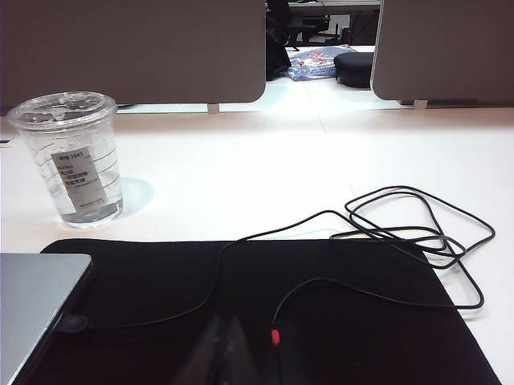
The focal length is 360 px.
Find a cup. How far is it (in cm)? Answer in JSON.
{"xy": [65, 127], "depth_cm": 32.9}
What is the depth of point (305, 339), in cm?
25.9
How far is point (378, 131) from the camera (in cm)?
62.8
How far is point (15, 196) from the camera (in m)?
0.451
